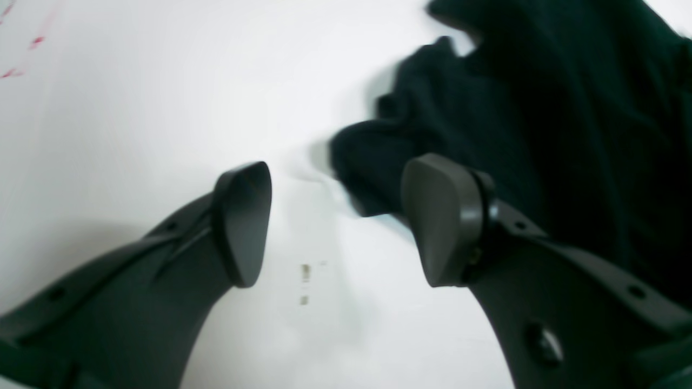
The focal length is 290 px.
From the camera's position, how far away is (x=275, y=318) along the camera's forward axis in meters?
0.166

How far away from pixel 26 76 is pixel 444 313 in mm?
345

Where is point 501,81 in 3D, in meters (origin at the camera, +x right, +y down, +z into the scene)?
(0.122, -0.094, 0.238)

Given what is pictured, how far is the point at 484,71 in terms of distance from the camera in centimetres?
24.3

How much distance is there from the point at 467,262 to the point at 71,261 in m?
0.216

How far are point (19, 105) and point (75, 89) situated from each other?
1.48 inches

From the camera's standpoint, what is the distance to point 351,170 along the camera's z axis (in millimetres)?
197

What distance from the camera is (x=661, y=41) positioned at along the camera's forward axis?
238mm

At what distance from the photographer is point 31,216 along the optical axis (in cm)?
17.8

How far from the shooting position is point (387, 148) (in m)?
0.197

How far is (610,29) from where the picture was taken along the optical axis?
24.9cm

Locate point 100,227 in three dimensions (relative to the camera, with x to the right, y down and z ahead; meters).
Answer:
(-0.155, 0.018, 0.179)

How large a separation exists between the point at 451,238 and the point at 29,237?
240mm

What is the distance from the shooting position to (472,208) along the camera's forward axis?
75mm

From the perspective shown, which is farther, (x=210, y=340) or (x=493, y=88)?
(x=493, y=88)

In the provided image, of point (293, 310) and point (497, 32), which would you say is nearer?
point (293, 310)

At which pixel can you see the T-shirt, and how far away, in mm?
[541,108], 222 mm
